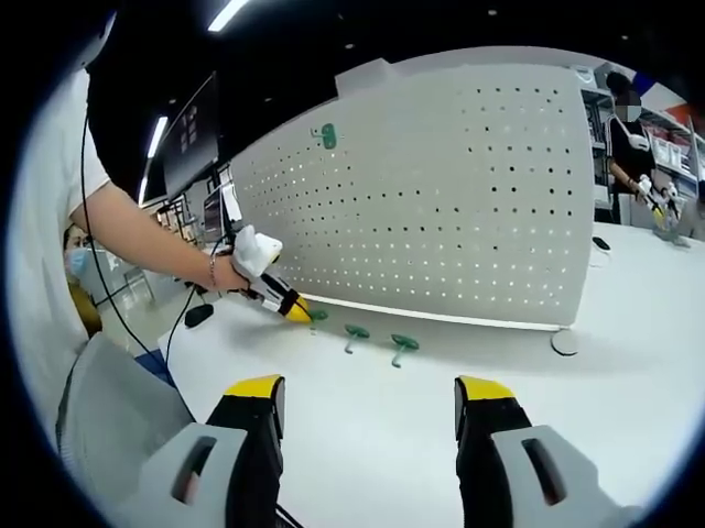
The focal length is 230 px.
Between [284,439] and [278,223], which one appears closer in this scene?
[284,439]

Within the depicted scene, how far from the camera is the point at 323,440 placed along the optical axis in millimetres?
200

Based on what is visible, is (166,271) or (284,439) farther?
(166,271)

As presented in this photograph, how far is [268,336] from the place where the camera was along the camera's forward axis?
0.41 m

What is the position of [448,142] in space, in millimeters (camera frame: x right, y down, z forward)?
(104, -161, 248)

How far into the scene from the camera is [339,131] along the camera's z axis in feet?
1.03

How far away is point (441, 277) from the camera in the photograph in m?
0.34

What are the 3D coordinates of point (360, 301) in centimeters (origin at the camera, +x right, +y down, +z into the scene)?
(-1.0, 6.0, 44.3)

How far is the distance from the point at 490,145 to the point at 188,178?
0.98m

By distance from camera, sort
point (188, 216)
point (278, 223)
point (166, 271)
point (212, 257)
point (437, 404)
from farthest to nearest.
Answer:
point (188, 216) → point (278, 223) → point (212, 257) → point (166, 271) → point (437, 404)

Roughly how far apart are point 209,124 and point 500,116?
807 millimetres

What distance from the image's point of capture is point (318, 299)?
50.7cm

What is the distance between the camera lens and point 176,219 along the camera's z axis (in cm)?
335.5

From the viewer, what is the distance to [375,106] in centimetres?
26.9

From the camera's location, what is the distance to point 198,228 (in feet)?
12.46

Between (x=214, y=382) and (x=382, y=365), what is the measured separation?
27.9 centimetres

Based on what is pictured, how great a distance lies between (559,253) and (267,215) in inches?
21.66
